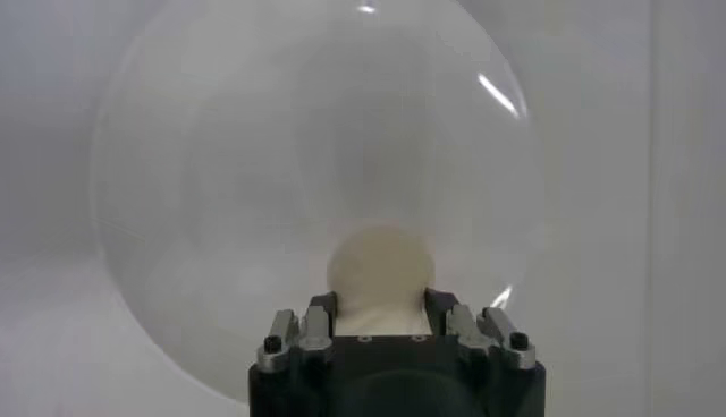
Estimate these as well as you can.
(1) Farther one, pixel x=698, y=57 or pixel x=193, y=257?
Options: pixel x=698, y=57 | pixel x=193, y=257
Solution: pixel x=698, y=57
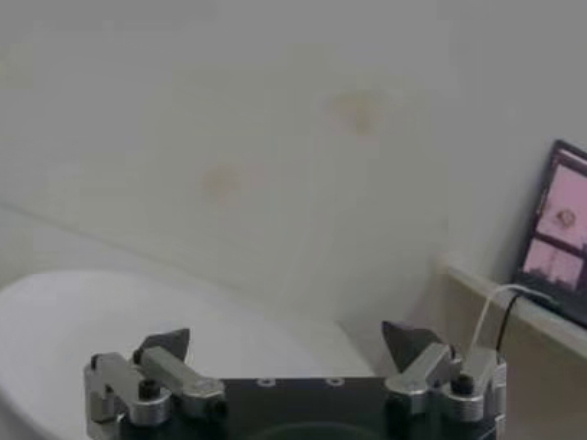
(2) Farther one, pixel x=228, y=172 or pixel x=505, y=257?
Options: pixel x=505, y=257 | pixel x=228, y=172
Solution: pixel x=505, y=257
